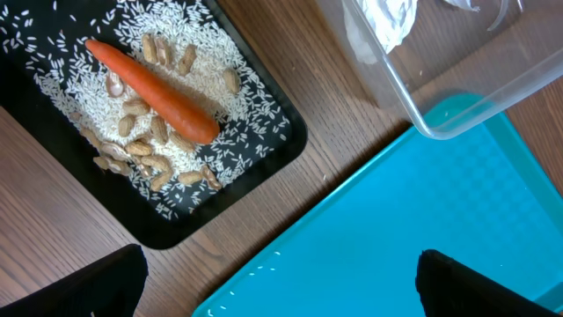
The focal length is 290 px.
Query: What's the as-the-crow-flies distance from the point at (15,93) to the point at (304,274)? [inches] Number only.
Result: 12.8
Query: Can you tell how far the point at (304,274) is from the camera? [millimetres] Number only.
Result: 323
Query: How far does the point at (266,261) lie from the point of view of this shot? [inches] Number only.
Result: 12.4
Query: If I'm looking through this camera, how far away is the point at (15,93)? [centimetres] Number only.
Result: 24.3
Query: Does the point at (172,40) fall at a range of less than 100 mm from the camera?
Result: No.
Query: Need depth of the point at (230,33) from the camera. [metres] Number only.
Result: 0.255
